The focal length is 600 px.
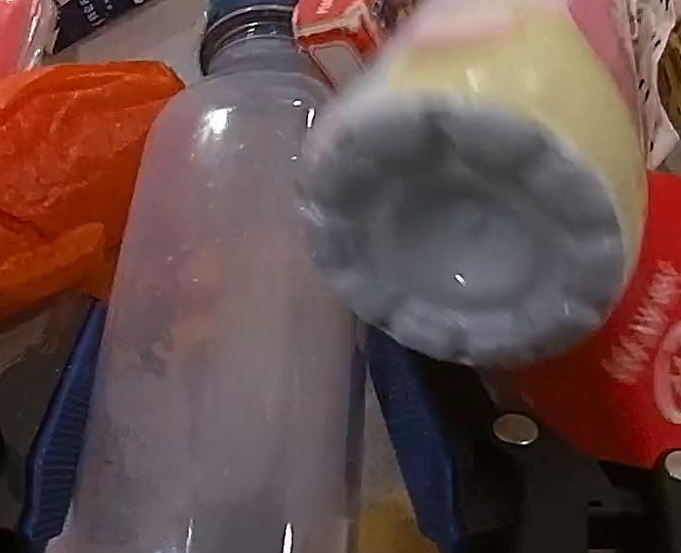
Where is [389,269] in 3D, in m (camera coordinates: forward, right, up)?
(0.077, 0.006, 0.001)

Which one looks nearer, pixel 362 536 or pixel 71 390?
pixel 71 390

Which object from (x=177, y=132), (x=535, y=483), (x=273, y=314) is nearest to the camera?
(x=535, y=483)

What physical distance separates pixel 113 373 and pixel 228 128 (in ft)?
0.163

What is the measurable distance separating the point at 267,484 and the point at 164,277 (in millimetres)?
40

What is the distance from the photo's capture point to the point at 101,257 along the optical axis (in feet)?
0.437

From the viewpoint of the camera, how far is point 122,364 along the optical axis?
9.4cm

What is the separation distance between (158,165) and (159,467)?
0.194ft

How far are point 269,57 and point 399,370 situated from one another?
7.4 centimetres

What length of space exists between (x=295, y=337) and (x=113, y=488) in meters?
0.037

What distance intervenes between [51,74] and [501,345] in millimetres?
113

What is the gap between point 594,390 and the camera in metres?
0.102

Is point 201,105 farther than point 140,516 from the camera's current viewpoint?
Yes

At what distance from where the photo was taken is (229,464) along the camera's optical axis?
0.083m

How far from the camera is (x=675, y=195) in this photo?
11.4 cm

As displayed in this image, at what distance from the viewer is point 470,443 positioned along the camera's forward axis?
0.082m

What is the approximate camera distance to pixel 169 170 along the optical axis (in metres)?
0.111

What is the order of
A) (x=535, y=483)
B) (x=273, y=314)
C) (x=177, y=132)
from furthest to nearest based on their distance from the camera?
1. (x=177, y=132)
2. (x=273, y=314)
3. (x=535, y=483)

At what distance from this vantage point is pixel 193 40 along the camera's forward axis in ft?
0.649

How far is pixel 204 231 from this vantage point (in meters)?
0.101

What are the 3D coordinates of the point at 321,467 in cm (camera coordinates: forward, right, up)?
(8.6, -0.2, -2.8)

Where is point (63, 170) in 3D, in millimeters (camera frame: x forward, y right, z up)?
(121, -60, 22)
